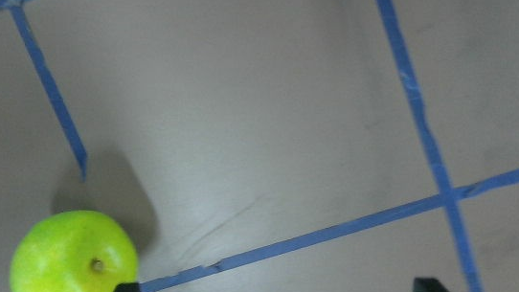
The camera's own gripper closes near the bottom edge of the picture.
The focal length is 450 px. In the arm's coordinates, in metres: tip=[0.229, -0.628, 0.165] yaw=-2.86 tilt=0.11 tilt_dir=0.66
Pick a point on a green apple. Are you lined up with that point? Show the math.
Green apple: at (73, 271)
Going straight down, the gripper lands at: (280, 173)
Error right in the picture ≈ -0.132 m
Error up in the picture ≈ -0.048 m
Picture right, in the arm's axes = (cos(yaw), sin(yaw)) = (cos(-2.86), sin(-2.86)) = (-0.961, -0.278)
Picture up, in the arm's axes = (-sin(yaw), cos(yaw)) = (0.278, -0.961)
Move = error right × picture right + error up × picture up = -0.132 × (-0.961, -0.278) + (-0.048) × (0.278, -0.961) = (0.114, 0.083) m
Target = tip + move = (0.229, -0.628) + (0.114, 0.083) = (0.343, -0.545) m
Length of the move = √(0.114² + 0.083²) = 0.141 m
Lined up (within 0.02 m)? 0.141 ≥ 0.02, so no
